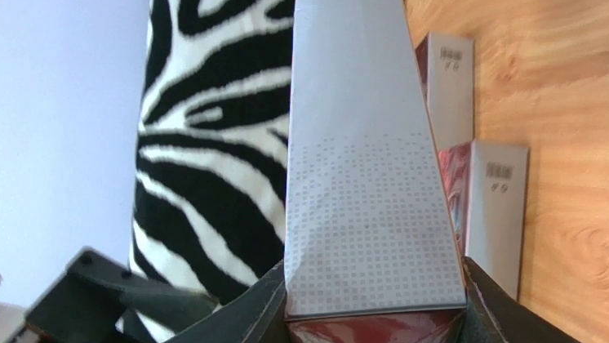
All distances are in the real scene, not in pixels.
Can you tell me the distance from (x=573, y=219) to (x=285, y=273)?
21.6cm

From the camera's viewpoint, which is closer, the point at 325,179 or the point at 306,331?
the point at 306,331

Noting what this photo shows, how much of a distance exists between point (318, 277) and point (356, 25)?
0.311ft

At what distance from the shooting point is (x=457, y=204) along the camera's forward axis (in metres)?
0.329

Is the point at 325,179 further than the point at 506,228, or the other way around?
the point at 506,228

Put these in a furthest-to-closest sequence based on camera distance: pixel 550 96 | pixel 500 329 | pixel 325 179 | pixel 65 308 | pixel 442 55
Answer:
pixel 442 55
pixel 65 308
pixel 550 96
pixel 325 179
pixel 500 329

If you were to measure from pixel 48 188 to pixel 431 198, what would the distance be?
750mm

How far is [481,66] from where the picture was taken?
407 mm

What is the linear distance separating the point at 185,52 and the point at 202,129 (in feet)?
0.298

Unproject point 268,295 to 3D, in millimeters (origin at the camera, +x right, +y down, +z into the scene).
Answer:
(-7, 26, 112)

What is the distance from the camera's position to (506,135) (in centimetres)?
35.5

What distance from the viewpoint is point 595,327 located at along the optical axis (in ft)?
0.800

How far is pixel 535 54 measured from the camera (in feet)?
1.094

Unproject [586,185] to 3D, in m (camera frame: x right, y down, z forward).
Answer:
(0.152, 0.007, 0.266)

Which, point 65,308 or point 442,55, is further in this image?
point 442,55

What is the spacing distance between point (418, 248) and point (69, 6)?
0.760m

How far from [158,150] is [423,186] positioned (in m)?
0.567

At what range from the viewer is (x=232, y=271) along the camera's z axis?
2.076ft

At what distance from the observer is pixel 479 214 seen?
312 mm

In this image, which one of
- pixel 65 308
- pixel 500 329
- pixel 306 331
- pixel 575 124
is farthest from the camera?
pixel 65 308

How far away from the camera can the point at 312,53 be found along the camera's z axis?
0.562ft

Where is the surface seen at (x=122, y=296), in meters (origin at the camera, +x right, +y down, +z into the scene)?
(-0.122, 0.086, 0.371)

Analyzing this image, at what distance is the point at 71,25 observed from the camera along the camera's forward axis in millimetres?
760
